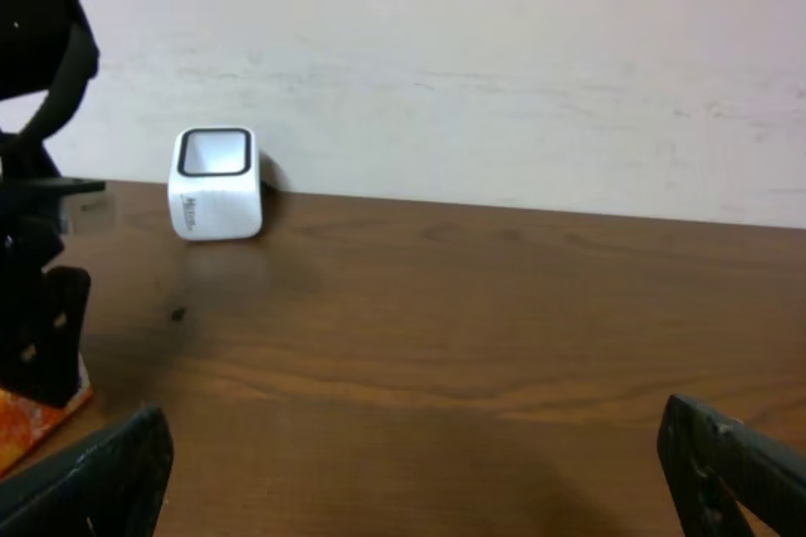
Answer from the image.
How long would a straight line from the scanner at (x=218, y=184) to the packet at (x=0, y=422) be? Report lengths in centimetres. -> 27.7 cm
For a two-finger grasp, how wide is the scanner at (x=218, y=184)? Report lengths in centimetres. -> 8.9 cm
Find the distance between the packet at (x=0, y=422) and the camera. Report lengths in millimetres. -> 256 mm
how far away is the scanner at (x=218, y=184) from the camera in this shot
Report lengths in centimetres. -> 47.6 cm
